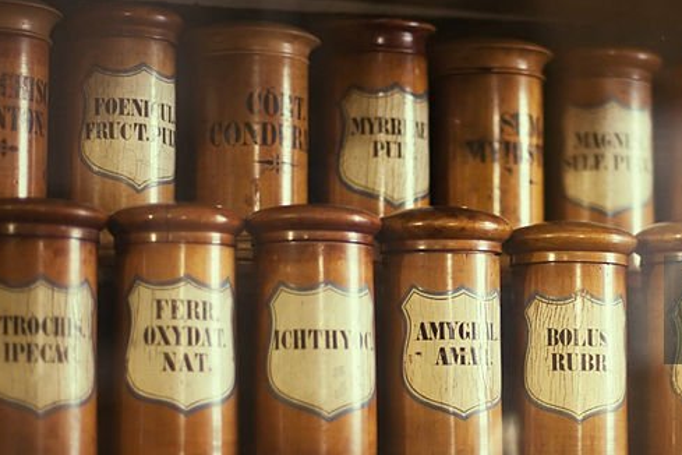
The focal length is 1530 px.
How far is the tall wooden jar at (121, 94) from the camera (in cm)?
113.3
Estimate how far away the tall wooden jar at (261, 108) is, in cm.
116.4
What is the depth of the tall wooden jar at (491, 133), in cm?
123.2
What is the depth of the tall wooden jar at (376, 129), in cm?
120.0
